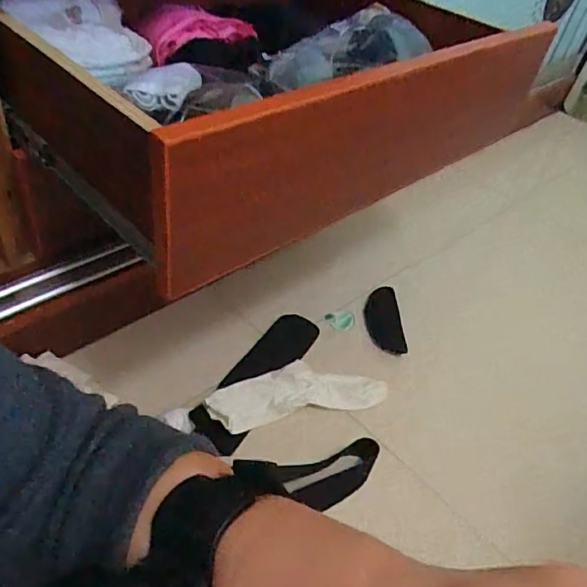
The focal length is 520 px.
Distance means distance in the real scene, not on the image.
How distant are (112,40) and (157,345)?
509 millimetres

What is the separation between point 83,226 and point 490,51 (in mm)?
609

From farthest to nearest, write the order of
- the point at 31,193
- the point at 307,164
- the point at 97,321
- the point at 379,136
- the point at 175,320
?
the point at 175,320
the point at 97,321
the point at 31,193
the point at 379,136
the point at 307,164

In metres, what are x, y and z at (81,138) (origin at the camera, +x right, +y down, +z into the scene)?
(-0.226, -0.165, 0.537)

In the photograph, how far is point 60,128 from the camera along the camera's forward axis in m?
0.56

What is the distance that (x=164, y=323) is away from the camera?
0.94 meters

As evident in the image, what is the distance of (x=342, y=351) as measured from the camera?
34.73 inches

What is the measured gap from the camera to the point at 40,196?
2.445 ft

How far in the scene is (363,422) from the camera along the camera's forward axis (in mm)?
800

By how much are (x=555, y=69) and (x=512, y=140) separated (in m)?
0.22

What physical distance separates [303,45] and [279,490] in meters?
0.65

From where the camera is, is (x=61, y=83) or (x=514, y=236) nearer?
(x=61, y=83)

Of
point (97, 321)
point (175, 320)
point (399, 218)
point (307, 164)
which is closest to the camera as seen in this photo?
point (307, 164)

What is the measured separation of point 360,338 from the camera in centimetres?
91.9

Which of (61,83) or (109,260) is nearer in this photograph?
(61,83)

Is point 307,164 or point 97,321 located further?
point 97,321

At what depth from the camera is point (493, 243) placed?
1279 mm

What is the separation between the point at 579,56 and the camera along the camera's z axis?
1523 millimetres

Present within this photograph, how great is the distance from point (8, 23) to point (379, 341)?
71.1 centimetres

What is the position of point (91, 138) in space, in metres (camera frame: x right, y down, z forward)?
(-0.210, -0.160, 0.524)

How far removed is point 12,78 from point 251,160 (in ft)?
1.19

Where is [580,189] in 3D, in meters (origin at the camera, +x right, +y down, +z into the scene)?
(0.969, -0.350, 1.825)

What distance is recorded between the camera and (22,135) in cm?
64.5
